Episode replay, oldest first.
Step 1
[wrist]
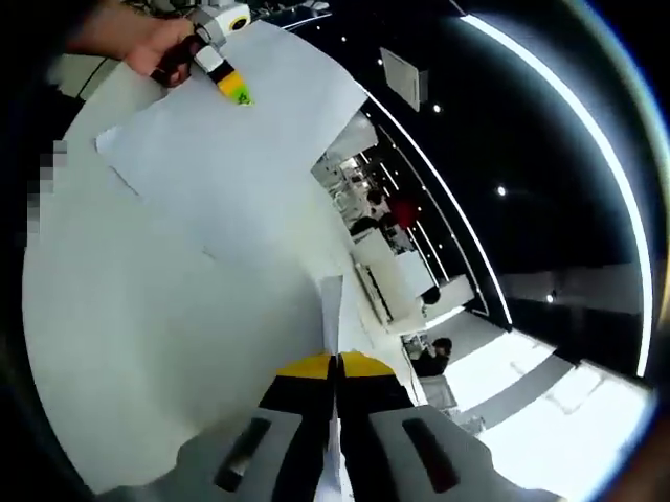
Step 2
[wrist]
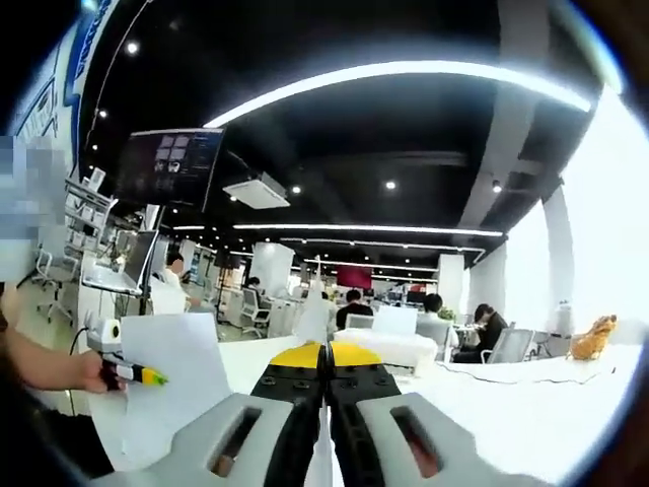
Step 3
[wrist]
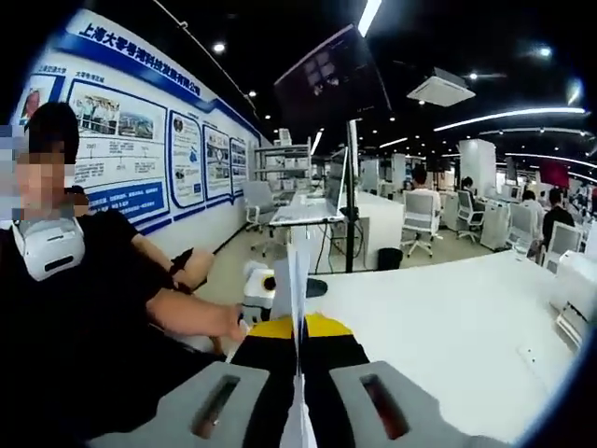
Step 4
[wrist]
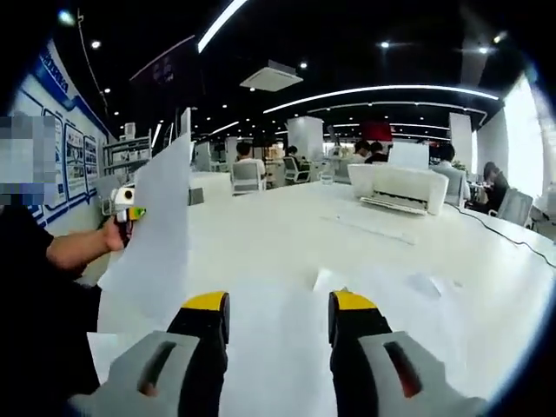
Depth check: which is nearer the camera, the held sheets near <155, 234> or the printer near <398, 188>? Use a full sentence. Between the held sheets near <155, 234> and the printer near <398, 188>, the one closer to the camera is the held sheets.
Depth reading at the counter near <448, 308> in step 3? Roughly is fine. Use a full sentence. The counter near <448, 308> in step 3 is at a depth of 1 foot.
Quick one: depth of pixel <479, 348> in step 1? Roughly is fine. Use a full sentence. The range from the camera to pixel <479, 348> in step 1 is 11 feet.
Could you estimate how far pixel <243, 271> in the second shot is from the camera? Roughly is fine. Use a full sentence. The z-distance from the camera to pixel <243, 271> in the second shot is 16 feet.
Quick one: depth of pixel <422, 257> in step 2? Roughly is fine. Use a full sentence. The distance between the lens and pixel <422, 257> in step 2 is 17 feet.
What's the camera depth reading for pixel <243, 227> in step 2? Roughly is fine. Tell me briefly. The depth of pixel <243, 227> in step 2 is 16 feet.
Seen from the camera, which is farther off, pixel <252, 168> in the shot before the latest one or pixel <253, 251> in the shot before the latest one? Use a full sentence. Between pixel <252, 168> in the shot before the latest one and pixel <253, 251> in the shot before the latest one, the more distant from the lens is pixel <252, 168> in the shot before the latest one.
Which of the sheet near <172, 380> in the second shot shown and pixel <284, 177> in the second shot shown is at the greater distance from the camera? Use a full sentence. Ranking the sheet near <172, 380> in the second shot shown and pixel <284, 177> in the second shot shown by depth, the farther comes out as pixel <284, 177> in the second shot shown.
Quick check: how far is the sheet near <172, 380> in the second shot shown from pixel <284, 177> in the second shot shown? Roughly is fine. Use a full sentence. Going straight from the sheet near <172, 380> in the second shot shown to pixel <284, 177> in the second shot shown covers 12 feet.
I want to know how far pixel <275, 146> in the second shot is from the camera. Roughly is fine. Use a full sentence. Looking through the camera, pixel <275, 146> in the second shot is about 9 feet away.
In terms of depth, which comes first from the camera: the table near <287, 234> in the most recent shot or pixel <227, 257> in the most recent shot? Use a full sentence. Between the table near <287, 234> in the most recent shot and pixel <227, 257> in the most recent shot, the lens is nearest to pixel <227, 257> in the most recent shot.
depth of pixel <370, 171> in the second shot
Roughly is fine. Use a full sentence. The picture puts pixel <370, 171> in the second shot at a depth of 10 feet.
